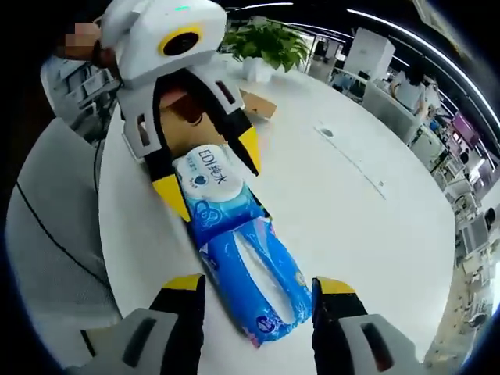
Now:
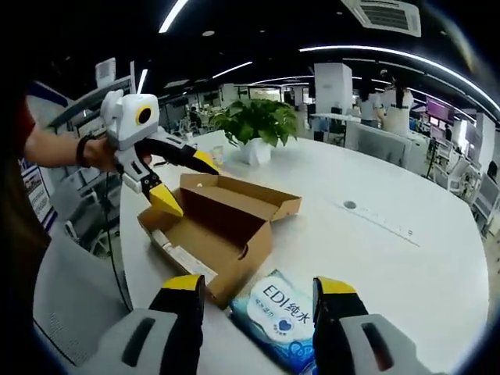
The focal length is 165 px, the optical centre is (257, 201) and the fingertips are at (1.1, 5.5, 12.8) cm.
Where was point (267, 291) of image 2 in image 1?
[202, 153]
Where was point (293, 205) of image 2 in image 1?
[264, 107]
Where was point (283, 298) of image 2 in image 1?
[212, 159]
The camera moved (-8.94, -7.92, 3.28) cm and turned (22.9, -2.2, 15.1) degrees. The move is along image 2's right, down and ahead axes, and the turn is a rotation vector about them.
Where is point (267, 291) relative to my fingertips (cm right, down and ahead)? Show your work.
Match in image 1: (202, 153)
Lens distortion: too large to triangulate
Estimated depth ≈ 20.2 cm
Right of the camera ≈ 1.3 cm
Down from the camera ≈ 12.3 cm
From the fingertips = (right, down, depth) - fingertips = (1.3, 12.3, 20.2) - (1.1, 5.5, 12.8) = (0.2, 6.8, 7.4) cm
Between the fingers? no
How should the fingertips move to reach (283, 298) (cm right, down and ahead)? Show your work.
Match in image 1: (212, 159)
Lens distortion: too large to triangulate
Estimated depth ≈ 18.8 cm
Right of the camera ≈ 3.3 cm
Down from the camera ≈ 12.7 cm
From the fingertips = (right, down, depth) - fingertips = (3.3, 12.7, 18.8) - (1.1, 5.5, 12.8) = (2.2, 7.2, 6.0) cm
Between the fingers? no
